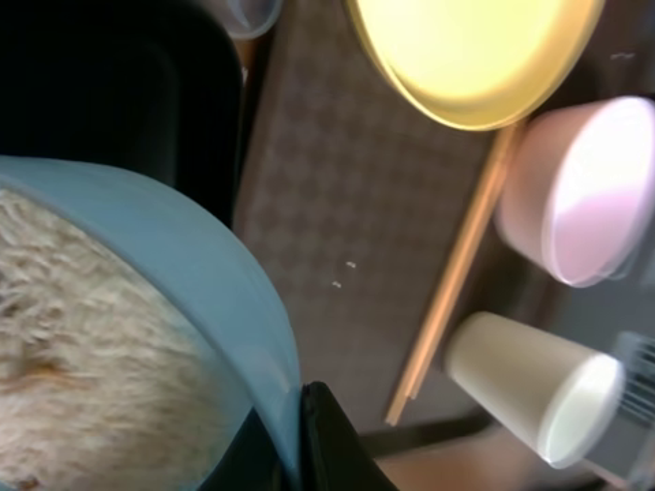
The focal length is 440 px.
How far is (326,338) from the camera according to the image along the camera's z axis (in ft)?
0.846

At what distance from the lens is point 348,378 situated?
0.914 ft

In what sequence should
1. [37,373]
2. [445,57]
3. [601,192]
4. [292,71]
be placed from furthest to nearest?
1. [601,192]
2. [445,57]
3. [292,71]
4. [37,373]

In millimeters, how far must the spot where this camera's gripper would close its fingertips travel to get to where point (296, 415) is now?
19

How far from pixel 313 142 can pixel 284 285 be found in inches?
2.91

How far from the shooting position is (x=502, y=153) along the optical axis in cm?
29.1

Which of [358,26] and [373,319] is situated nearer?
[358,26]

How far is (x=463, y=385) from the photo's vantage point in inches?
12.81

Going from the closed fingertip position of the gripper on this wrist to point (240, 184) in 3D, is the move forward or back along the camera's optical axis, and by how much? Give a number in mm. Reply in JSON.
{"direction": "forward", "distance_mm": 103}

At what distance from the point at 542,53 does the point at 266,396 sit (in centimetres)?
27.6

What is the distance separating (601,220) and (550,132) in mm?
97

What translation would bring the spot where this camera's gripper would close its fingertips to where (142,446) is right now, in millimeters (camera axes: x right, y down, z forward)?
(-42, 21, 22)

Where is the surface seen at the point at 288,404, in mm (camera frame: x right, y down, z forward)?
(-7, 27, 75)

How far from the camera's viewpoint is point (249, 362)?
0.070m

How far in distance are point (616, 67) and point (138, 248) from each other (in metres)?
0.384

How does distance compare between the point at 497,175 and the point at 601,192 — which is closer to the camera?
the point at 497,175

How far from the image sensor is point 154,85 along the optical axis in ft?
0.543

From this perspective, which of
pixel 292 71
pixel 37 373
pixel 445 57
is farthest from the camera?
pixel 445 57

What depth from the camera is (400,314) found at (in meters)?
0.288

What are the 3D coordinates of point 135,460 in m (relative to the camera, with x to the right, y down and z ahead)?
(-0.053, 0.059, 0.117)

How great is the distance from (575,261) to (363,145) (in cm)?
18.3

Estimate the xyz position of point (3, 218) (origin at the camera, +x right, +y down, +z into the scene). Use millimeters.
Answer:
(-76, -6, 97)

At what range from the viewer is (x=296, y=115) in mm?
203

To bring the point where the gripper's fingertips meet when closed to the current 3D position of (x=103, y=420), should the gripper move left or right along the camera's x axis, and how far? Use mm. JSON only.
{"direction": "left", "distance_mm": 51}

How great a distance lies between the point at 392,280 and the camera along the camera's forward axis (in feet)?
0.898

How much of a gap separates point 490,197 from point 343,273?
0.119 m
